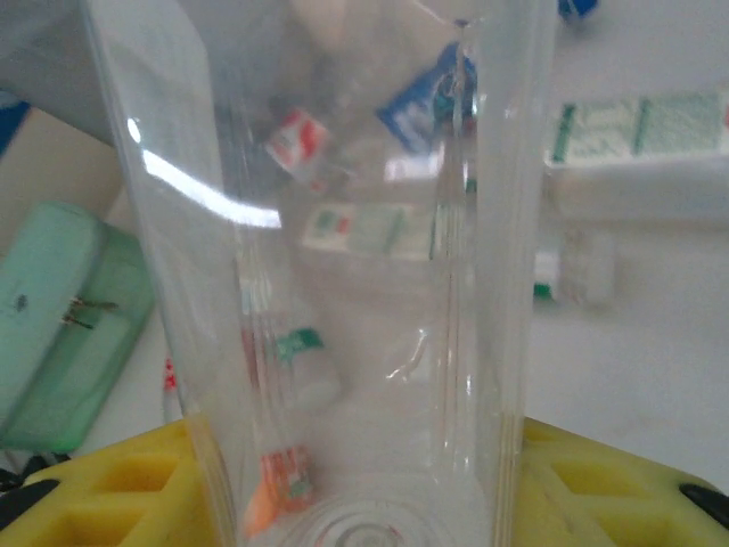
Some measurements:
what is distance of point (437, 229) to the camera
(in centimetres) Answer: about 27.6 centimetres
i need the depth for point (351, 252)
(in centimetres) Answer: about 29.4 centimetres
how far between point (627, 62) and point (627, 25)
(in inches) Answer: about 1.3 inches
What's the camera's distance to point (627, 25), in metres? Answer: about 0.321 metres
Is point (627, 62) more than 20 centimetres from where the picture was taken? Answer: yep
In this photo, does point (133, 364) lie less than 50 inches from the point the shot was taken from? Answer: yep
